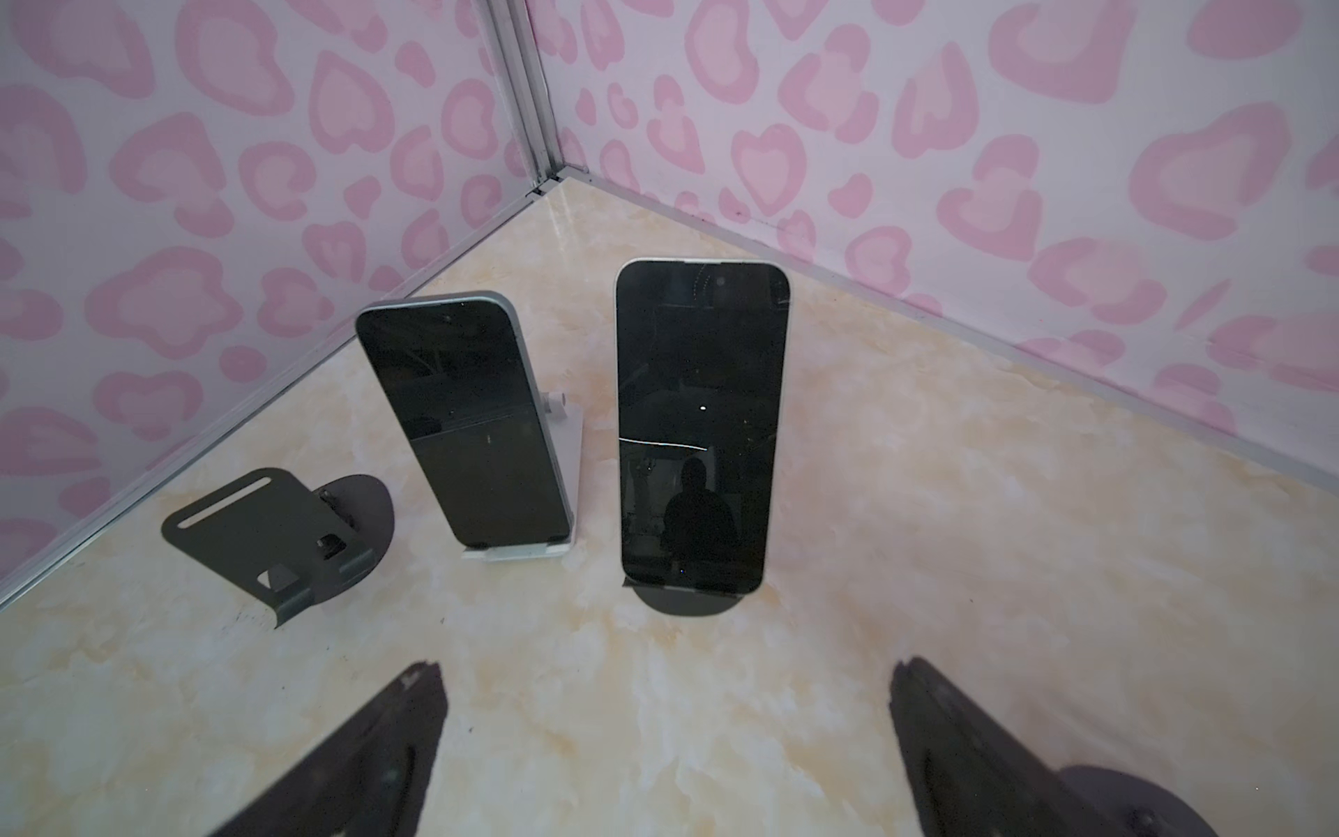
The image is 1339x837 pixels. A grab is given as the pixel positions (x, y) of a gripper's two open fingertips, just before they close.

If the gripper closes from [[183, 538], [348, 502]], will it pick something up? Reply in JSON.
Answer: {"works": true}

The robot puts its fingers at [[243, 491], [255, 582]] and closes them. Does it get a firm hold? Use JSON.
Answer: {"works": true}

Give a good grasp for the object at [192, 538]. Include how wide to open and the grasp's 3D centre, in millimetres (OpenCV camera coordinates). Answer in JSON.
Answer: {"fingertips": [[181, 575], [340, 487]], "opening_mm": 81, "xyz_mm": [-214, 55, 250]}

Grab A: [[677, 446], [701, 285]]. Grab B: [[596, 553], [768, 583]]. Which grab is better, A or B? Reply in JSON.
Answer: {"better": "A", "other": "slips"}

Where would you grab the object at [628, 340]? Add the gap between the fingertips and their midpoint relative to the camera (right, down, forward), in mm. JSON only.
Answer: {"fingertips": [[605, 329], [803, 342]], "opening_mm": 84, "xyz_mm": [15, -33, 198]}

